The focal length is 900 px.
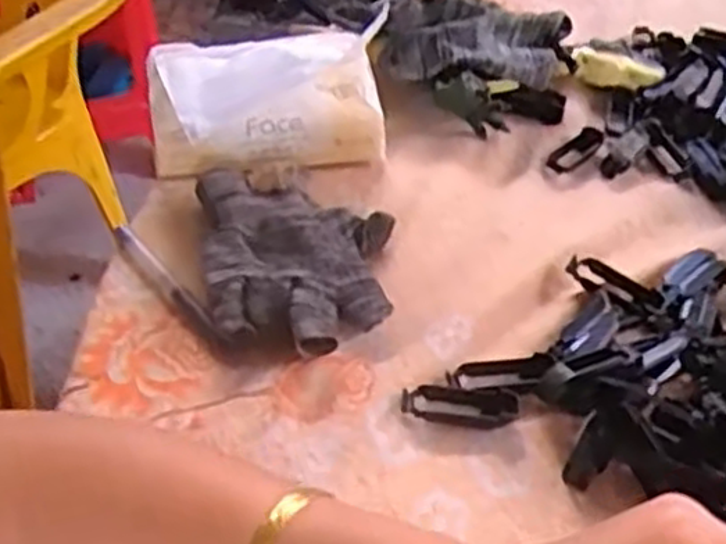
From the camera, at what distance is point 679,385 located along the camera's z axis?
0.46 m

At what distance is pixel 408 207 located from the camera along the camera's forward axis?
0.54 meters

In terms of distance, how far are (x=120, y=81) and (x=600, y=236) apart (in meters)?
1.46

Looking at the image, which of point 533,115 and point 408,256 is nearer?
point 408,256

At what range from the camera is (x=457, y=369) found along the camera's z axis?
451 mm

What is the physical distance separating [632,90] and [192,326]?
375 mm

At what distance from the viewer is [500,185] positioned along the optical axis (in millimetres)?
568

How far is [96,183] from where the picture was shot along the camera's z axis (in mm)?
1289

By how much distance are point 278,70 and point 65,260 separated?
1.04 metres

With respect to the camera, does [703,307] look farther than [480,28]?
No

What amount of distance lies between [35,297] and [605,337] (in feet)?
3.77

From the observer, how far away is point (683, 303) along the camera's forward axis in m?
0.48

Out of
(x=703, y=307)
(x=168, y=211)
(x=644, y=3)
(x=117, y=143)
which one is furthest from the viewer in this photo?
(x=117, y=143)

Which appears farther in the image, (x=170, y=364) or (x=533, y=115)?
(x=533, y=115)

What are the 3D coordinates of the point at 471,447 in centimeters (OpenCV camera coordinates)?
(5.1, 8.3, 42.4)

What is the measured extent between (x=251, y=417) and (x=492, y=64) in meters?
0.29

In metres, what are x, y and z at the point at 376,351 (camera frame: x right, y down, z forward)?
(0.007, 0.041, 0.461)

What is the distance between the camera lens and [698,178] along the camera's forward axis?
581 mm

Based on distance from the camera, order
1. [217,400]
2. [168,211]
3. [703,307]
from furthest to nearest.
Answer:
[168,211] > [703,307] > [217,400]

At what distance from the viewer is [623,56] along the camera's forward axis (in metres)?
0.65

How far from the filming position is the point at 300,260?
0.46m

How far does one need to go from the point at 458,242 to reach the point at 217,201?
0.14 meters

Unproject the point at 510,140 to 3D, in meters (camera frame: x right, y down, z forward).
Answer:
(0.099, -0.088, 0.599)
